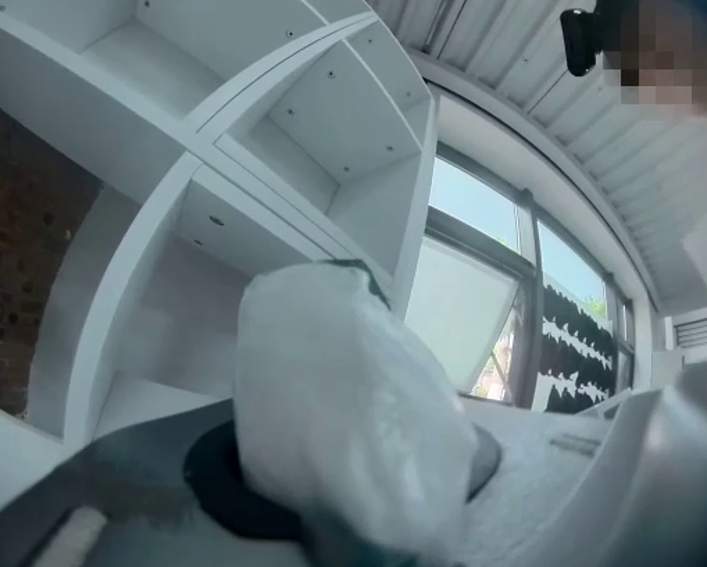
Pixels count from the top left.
Query: Estimate the distance from the camera to the spot at pixel (391, 161). Use a full sentence.
Result: From where the picture was taken, the spot at pixel (391, 161) is about 417 millimetres away.
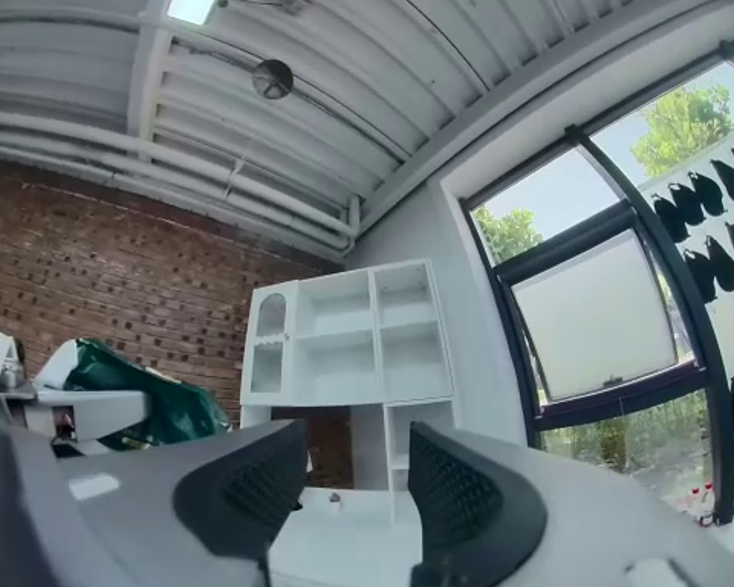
Query: Estimate the distance from the camera to the pack at (182, 415). Use a full sentence.
Result: From where the picture was taken, the pack at (182, 415) is about 132 millimetres away.
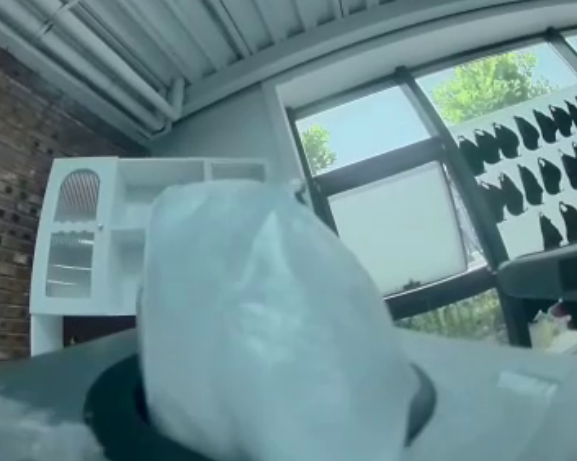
Query: Estimate the distance from the camera to the spot at pixel (465, 154). Use a full sentence.
Result: From where the picture was taken, the spot at pixel (465, 154) is about 1389 millimetres away.
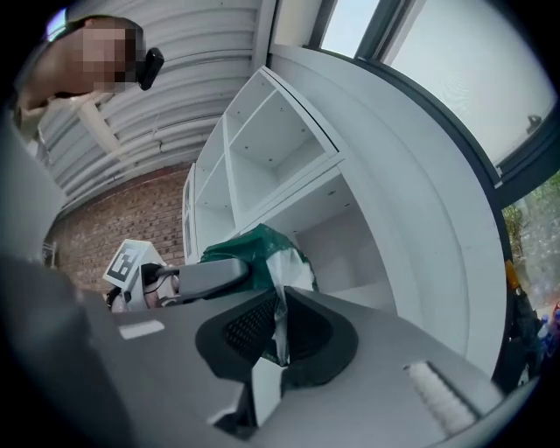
Query: Estimate the distance from the camera to the spot at pixel (232, 216). Use a full sentence.
Result: From where the picture was taken, the spot at pixel (232, 216) is about 816 millimetres away.
